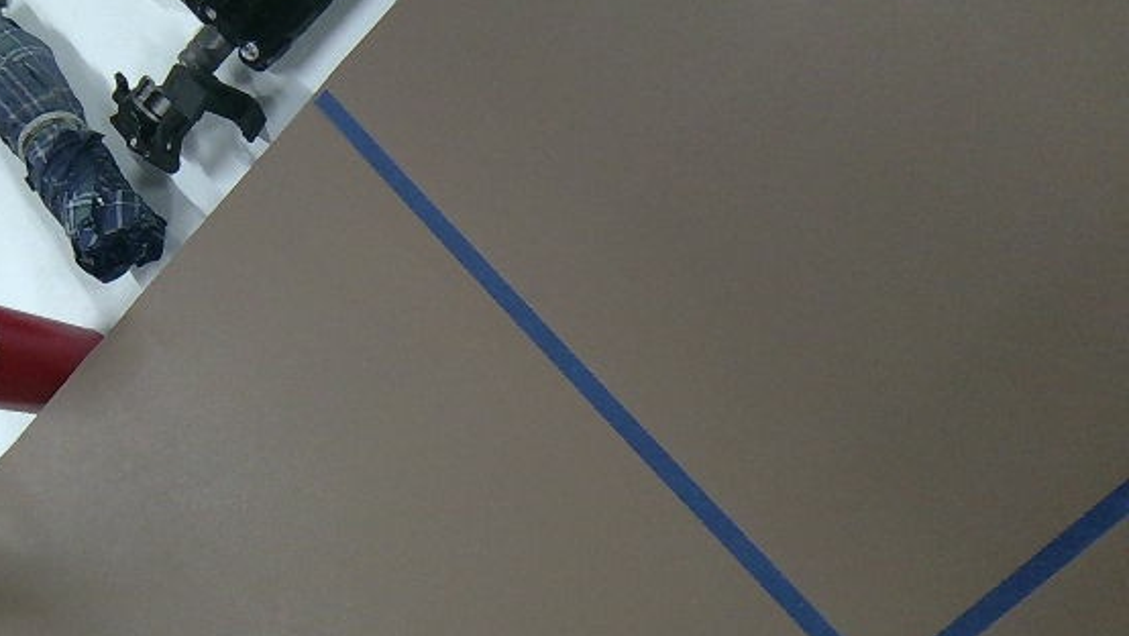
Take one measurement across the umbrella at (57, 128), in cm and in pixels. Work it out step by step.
Physical size ≈ 5.2 cm
Endpoints: (16, 156), (82, 112)
Apparent size = √((82 - 16)² + (156 - 112)²) = 79 px
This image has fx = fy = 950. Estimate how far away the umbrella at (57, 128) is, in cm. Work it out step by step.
Distance = focal length × physical size / apparent size = 950 × 5.2 / 79 = 62.5 cm
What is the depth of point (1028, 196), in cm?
38.7
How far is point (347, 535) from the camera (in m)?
0.48
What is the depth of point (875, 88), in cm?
40.8
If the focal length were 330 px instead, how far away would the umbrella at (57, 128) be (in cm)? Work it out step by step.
Distance = focal length × physical size / apparent size = 330 × 5.2 / 79 = 21.7 cm
